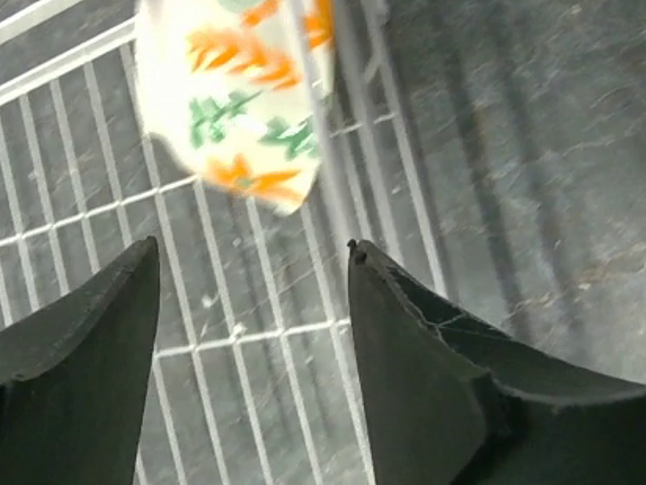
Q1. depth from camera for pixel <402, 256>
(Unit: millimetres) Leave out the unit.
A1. 320

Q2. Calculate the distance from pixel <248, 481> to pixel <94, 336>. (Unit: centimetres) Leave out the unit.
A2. 30.9

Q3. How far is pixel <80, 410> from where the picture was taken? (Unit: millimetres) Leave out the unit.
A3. 79

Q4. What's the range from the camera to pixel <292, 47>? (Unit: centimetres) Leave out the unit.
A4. 18.6

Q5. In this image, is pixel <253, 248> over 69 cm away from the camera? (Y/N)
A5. N

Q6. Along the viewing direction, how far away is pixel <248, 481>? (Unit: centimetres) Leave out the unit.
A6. 37.0

